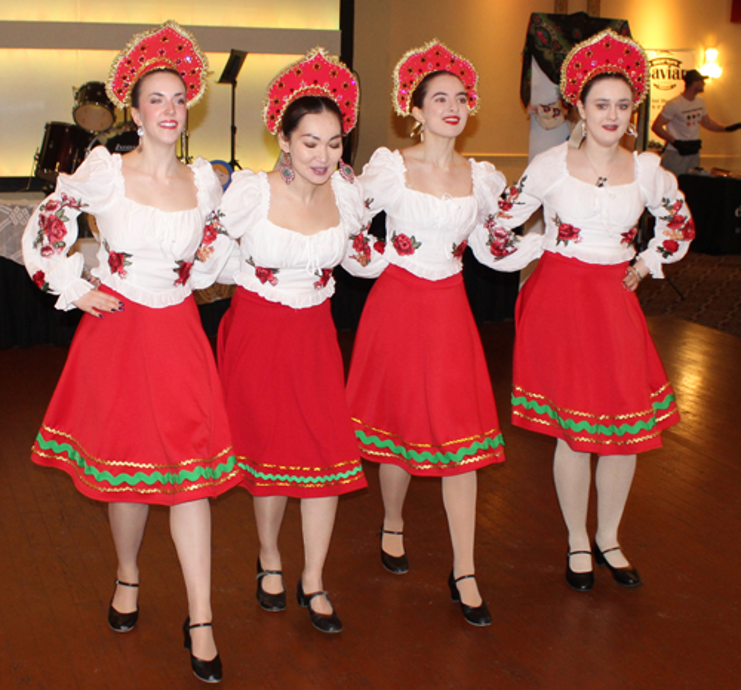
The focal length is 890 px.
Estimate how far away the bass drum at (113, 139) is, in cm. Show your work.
Edges: (88, 149), (137, 129)
Real size ≈ 33.2 cm
Size in pixels = √((137 - 88)² + (149 - 129)²) = 53 px
Depth = focal length · real size / size in pixels = 890 · 33.2 / 53 = 557.5 cm
